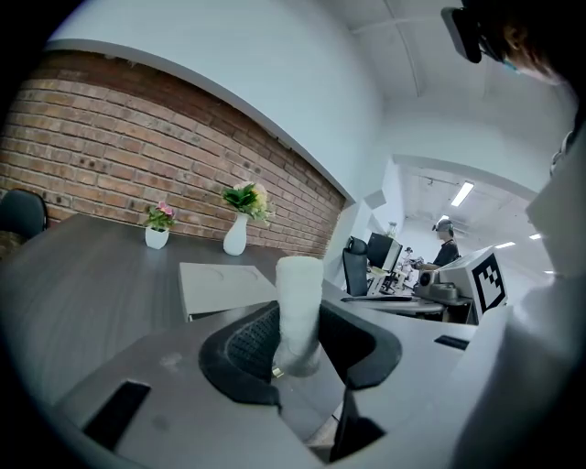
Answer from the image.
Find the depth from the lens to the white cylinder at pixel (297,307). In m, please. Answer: About 0.087 m.
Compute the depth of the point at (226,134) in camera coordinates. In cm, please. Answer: Roughly 55.4 cm.
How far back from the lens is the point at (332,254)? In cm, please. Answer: That's 149.7 cm.
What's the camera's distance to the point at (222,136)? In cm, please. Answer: I'd say 54.7 cm.
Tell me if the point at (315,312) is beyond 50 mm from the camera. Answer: yes
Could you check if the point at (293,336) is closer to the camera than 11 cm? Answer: yes
